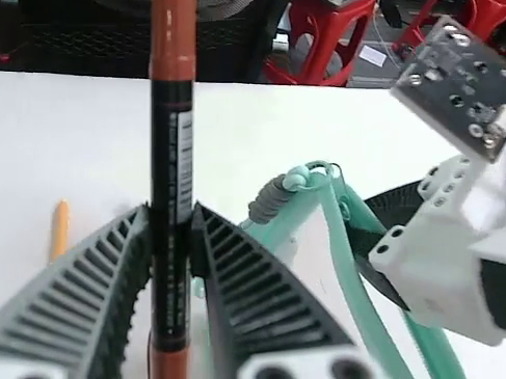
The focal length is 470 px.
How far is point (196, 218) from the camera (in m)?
0.123
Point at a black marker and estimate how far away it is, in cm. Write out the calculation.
Location: (172, 119)
Opposite edges: (151, 166), (193, 166)
Apparent size = 193 - 151 = 42 px
Actual size ≈ 1.1 cm
Distance from the camera = focal length * actual size / apparent size = 470 * 1.1 / 42 = 12.3 cm
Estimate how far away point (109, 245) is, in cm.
11.0
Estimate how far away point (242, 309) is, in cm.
9.1
